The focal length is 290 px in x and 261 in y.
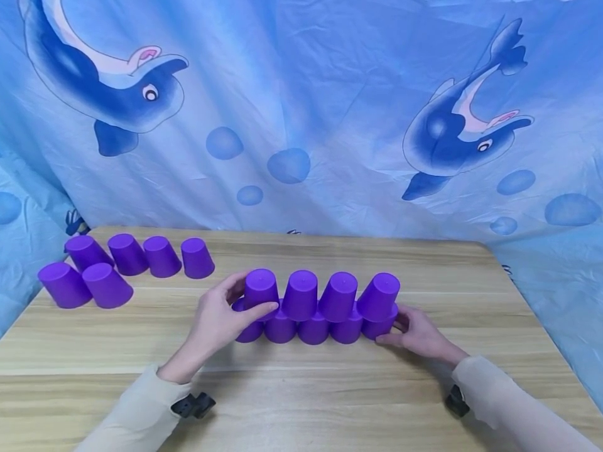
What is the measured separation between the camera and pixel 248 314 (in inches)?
15.51

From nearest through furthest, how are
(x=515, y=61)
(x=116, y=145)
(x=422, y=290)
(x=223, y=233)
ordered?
(x=515, y=61) < (x=116, y=145) < (x=422, y=290) < (x=223, y=233)

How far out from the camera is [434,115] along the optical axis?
0.491 meters

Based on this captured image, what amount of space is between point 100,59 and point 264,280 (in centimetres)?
42.8

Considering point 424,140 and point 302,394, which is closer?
point 302,394

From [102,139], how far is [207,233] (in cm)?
29.9

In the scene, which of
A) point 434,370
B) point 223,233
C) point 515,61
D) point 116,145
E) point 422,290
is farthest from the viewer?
point 223,233

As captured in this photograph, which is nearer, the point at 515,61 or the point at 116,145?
the point at 515,61

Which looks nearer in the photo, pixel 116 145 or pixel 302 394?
pixel 302 394

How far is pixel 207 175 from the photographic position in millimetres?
623

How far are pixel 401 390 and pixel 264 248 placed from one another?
1.404ft

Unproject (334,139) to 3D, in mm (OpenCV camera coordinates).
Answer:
(62, -180, 539)

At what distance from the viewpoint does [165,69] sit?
0.471 metres

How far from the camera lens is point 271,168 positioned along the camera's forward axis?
58.3 cm

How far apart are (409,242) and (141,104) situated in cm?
67.7

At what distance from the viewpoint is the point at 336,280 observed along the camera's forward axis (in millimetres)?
443

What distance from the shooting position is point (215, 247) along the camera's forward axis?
0.710m

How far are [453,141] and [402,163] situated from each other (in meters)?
0.100

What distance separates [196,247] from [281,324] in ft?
0.777

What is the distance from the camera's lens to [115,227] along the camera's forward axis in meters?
0.728

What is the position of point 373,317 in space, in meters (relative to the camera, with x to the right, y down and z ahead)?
(0.120, 0.169, 0.480)

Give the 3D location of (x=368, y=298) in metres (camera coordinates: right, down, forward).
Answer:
(0.110, 0.131, 0.470)

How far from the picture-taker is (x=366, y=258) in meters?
0.715
